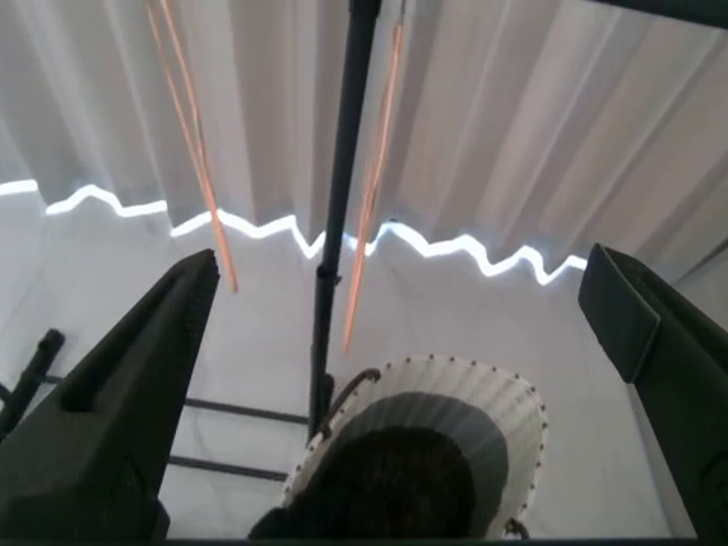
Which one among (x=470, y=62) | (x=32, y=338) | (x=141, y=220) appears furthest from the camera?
(x=141, y=220)

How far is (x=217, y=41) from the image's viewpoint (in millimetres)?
1019

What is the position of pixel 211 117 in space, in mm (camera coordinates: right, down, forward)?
(-370, -378, 1189)

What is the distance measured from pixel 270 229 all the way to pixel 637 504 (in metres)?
1.249

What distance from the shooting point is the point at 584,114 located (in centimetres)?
110.8

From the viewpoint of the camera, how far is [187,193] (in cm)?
140.3

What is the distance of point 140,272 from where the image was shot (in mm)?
1403

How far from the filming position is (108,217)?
4.850 feet

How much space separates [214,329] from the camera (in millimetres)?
1329

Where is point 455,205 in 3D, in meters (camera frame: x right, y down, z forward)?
(0.268, -0.196, 1.423)

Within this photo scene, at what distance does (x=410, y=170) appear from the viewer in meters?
1.348

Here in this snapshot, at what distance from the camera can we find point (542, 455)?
0.784m

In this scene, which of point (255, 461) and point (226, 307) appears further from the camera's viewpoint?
point (226, 307)

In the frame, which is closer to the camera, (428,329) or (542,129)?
(542,129)

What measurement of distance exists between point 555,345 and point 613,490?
41.0 centimetres

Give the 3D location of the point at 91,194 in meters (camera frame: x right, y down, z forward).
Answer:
(-0.834, -0.240, 1.492)

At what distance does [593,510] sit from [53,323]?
57.67 inches

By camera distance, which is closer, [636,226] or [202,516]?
[202,516]

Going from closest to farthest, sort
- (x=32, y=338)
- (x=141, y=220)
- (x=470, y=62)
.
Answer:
(x=470, y=62)
(x=32, y=338)
(x=141, y=220)

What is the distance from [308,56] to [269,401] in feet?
2.701

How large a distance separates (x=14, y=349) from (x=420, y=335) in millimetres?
1070

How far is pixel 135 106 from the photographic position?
3.881 ft

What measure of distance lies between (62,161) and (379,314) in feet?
3.256
